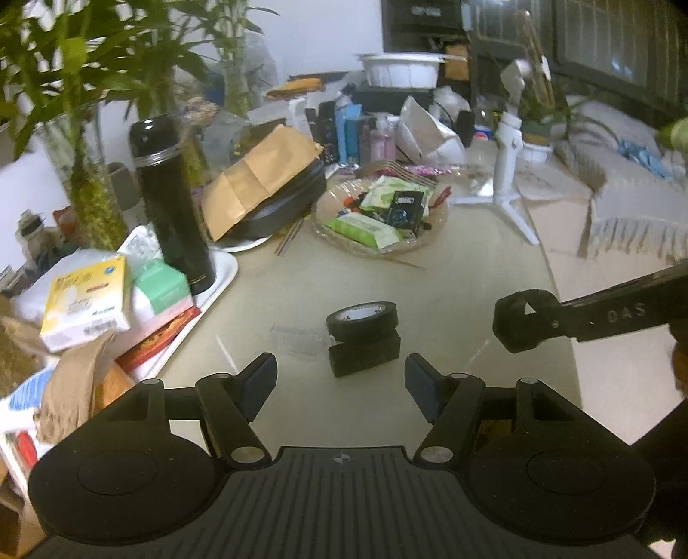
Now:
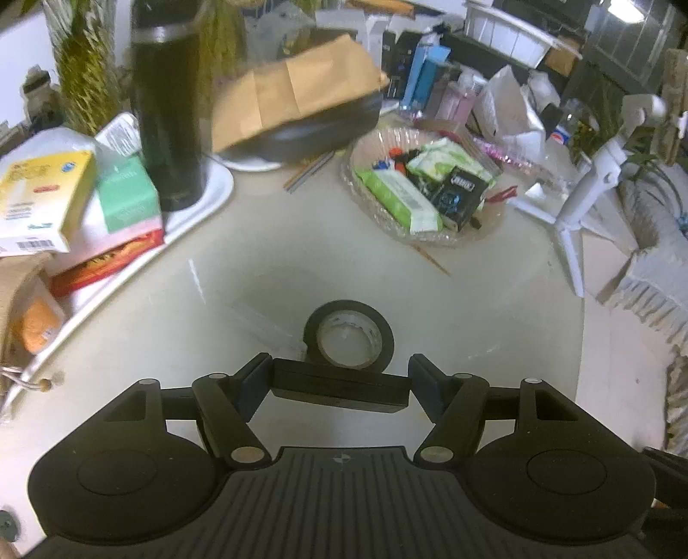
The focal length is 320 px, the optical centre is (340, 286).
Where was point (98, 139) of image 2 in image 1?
[120, 250]
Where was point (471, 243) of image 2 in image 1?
[429, 240]
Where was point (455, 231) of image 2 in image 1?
[412, 236]
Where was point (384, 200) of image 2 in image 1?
[351, 235]
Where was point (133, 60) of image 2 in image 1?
[140, 181]
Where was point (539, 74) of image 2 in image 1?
[442, 89]
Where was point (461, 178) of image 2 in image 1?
[402, 197]
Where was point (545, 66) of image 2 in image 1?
[446, 79]
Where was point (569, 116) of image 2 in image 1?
[482, 113]
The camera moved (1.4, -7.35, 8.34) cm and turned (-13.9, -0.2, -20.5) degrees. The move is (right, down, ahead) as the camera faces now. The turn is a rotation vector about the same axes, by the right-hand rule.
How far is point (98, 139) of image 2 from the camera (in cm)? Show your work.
Match in image 1: (120, 250)
Lens distortion: too large to triangulate
Depth ≈ 24.2 cm
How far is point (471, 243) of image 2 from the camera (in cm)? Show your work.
Match in image 1: (429, 240)
Lens distortion: too large to triangulate
Depth ≈ 37.1 cm
